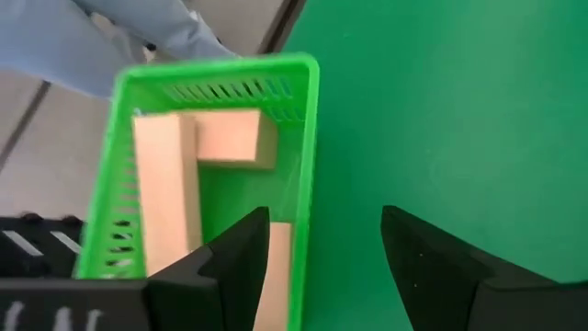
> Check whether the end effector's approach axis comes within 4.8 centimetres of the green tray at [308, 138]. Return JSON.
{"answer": true}
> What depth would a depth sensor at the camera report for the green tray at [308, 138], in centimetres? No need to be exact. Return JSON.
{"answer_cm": 14}
